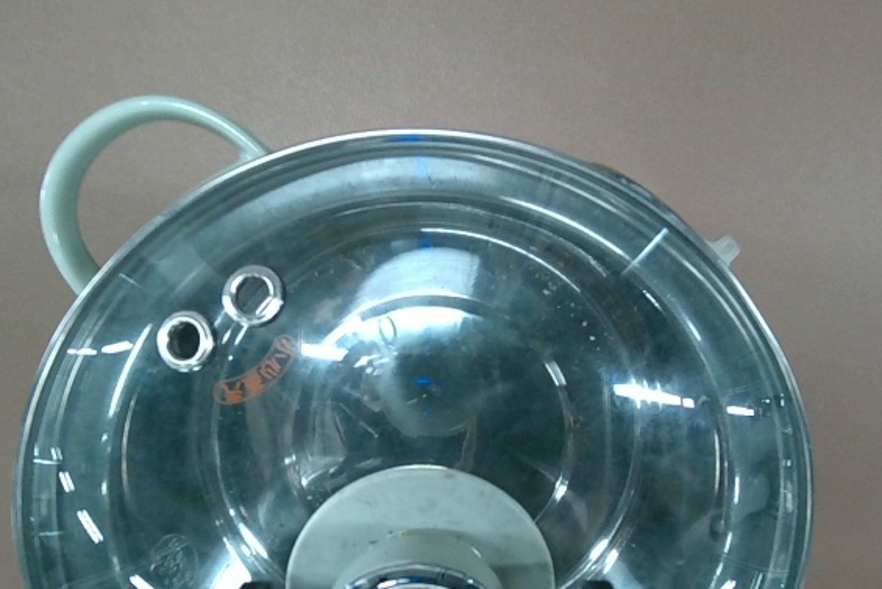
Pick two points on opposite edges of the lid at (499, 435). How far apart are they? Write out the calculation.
Real size ≈ 23.2 cm
Endpoints: (24, 435), (806, 435)
Size in pixels = 806 − 24 = 782 px
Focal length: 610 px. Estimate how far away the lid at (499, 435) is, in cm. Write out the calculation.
Depth = focal length × real size / size in pixels = 610 × 23.2 / 782 = 18.1 cm
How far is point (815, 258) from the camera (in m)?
0.313
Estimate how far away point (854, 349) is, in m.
0.324
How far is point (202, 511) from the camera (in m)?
0.203
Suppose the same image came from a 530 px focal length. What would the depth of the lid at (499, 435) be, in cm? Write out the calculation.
Depth = focal length × real size / size in pixels = 530 × 23.2 / 782 = 15.7 cm
